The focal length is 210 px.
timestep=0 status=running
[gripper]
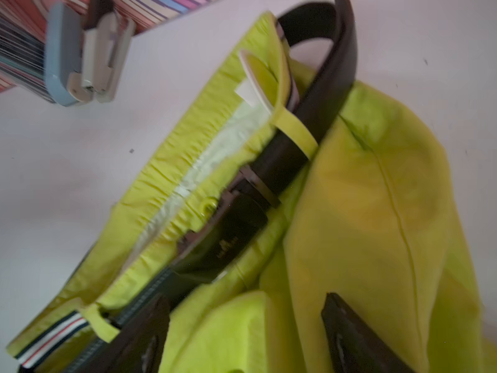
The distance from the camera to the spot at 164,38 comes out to 347 mm.
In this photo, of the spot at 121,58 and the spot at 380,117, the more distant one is the spot at 121,58.
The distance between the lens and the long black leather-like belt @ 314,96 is 149 mm.
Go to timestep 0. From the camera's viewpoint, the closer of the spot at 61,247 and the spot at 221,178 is the spot at 221,178.
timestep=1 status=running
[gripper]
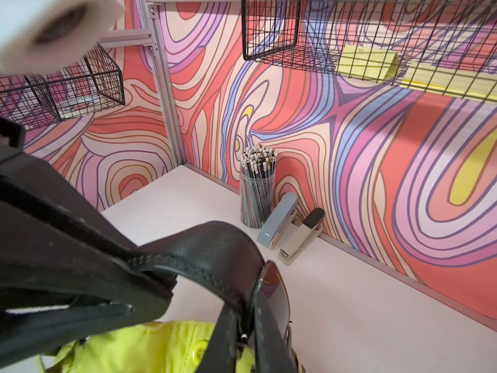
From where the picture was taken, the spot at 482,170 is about 331 mm away.
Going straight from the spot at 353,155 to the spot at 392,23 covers 210 mm.
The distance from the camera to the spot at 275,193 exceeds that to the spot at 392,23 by 295 mm.
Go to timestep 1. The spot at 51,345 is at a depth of 84 mm.
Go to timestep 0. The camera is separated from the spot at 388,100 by 156 mm.
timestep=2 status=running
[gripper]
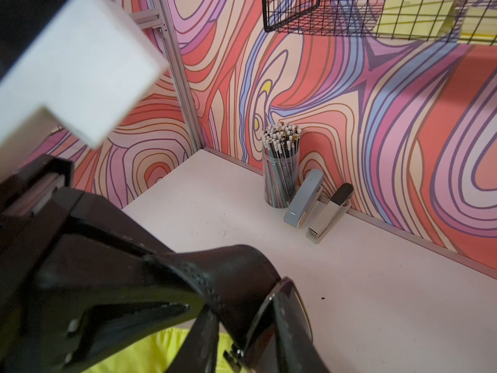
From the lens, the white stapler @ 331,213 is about 473 mm away.
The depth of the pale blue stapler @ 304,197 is 495 mm.
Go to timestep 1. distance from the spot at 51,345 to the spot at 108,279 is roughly 39 mm
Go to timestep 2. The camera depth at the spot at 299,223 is 490 mm.
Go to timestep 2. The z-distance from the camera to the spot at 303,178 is 591 mm.
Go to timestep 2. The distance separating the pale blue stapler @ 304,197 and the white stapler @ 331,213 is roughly 69 mm.
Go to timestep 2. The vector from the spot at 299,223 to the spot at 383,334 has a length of 232 mm.
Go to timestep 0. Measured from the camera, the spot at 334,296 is 92 mm away.
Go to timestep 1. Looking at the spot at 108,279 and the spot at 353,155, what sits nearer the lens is the spot at 108,279.
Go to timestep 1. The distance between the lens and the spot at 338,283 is 446 mm.
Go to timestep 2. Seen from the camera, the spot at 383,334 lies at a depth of 351 mm.
